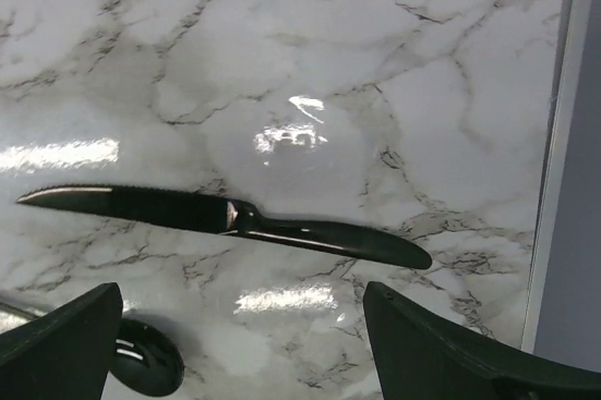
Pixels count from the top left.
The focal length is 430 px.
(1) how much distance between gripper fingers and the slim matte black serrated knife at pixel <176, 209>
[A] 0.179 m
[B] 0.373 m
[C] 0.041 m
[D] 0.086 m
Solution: [D] 0.086 m
